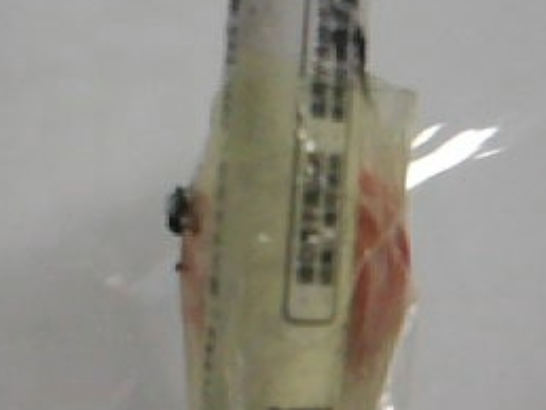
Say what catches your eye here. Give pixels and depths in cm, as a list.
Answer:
- marker (295, 199): 9.8 cm

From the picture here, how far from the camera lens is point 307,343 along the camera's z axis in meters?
0.099

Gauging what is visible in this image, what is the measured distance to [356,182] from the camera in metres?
0.101

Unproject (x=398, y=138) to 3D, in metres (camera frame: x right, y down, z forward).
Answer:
(0.014, -0.008, 0.118)

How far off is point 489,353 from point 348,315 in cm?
12.6

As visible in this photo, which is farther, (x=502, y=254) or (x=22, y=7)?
(x=502, y=254)

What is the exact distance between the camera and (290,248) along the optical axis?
0.098m

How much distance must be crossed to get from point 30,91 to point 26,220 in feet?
0.068

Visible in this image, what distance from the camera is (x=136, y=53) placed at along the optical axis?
17.7 cm

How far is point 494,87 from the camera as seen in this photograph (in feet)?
0.712

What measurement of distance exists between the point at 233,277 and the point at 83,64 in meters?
0.083

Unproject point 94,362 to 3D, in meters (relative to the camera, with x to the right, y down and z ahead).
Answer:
(-0.030, 0.027, 0.175)

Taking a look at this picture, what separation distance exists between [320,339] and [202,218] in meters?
0.017

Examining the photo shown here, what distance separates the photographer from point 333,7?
0.096 meters

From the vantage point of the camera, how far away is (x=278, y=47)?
0.096 m

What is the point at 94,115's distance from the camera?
0.569ft
